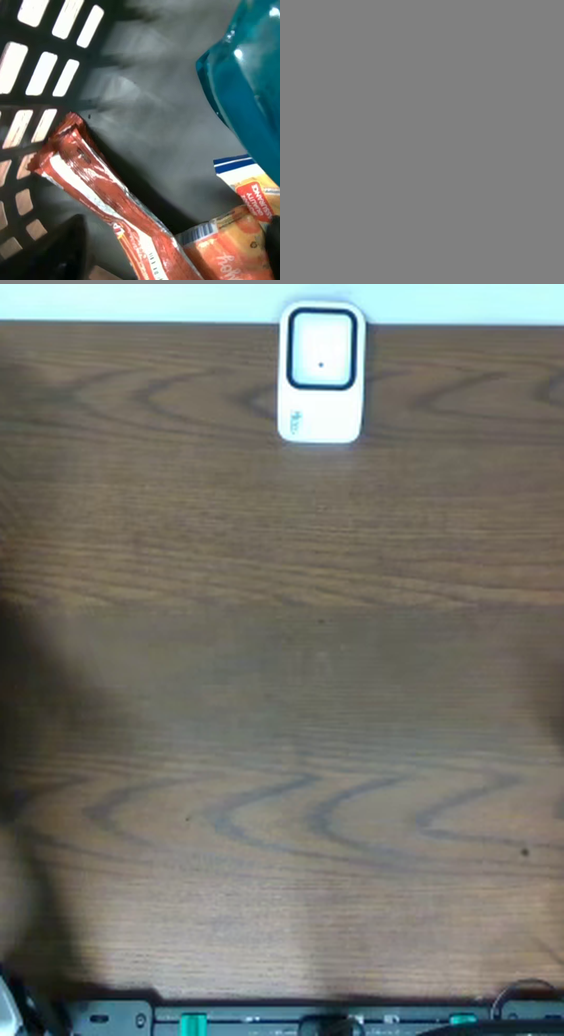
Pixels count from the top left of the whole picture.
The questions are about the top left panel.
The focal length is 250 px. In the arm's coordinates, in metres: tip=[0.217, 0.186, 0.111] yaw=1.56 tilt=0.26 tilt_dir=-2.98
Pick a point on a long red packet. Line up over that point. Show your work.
Long red packet: pixel (103, 195)
Going straight down, the gripper lands at: (179, 160)
Gap right in the picture ≈ -0.050 m
Gap up in the picture ≈ -0.020 m
Picture right, in the arm's axes = (cos(yaw), sin(yaw)) = (cos(1.56), sin(1.56)) = (0.011, 1.000)
Picture up, in the arm's axes = (-sin(yaw), cos(yaw)) = (-1.000, 0.011)
Move = gap right × picture right + gap up × picture up = -0.050 × (0.011, 1.000) + (-0.020) × (-1.000, 0.011) = (0.019, -0.050) m
Goal = tip + move = (0.217, 0.186) + (0.019, -0.050) = (0.236, 0.136) m
Length of the move = √(0.019² + (-0.050)²) = 0.053 m
Lined up already (within 0.02 m)? 0.053 ≥ 0.02, so no
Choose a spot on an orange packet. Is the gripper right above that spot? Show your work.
Orange packet: pixel (231, 248)
Going straight down, the gripper lands at: (179, 160)
Gap right in the picture ≈ 0.038 m
Gap up in the picture ≈ -0.055 m
Picture right, in the arm's axes = (cos(yaw), sin(yaw)) = (cos(1.56), sin(1.56)) = (0.011, 1.000)
Picture up, in the arm's axes = (-sin(yaw), cos(yaw)) = (-1.000, 0.011)
Move = gap right × picture right + gap up × picture up = 0.038 × (0.011, 1.000) + (-0.055) × (-1.000, 0.011) = (0.055, 0.037) m
Goal = tip + move = (0.217, 0.186) + (0.055, 0.037) = (0.272, 0.223) m
Length of the move = √(0.055² + 0.037²) = 0.066 m
Lined up (within 0.02 m)? 0.066 ≥ 0.02, so no
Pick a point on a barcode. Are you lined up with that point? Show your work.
Barcode: pixel (196, 234)
Going straight down, the gripper lands at: (179, 160)
Gap right in the picture ≈ 0.014 m
Gap up in the picture ≈ -0.050 m
Picture right, in the arm's axes = (cos(yaw), sin(yaw)) = (cos(1.56), sin(1.56)) = (0.011, 1.000)
Picture up, in the arm's axes = (-sin(yaw), cos(yaw)) = (-1.000, 0.011)
Move = gap right × picture right + gap up × picture up = 0.014 × (0.011, 1.000) + (-0.050) × (-1.000, 0.011) = (0.050, 0.013) m
Goal = tip + move = (0.217, 0.186) + (0.050, 0.013) = (0.267, 0.199) m
Length of the move = √(0.050² + 0.013²) = 0.052 m
Lined up (within 0.02 m)? 0.052 ≥ 0.02, so no
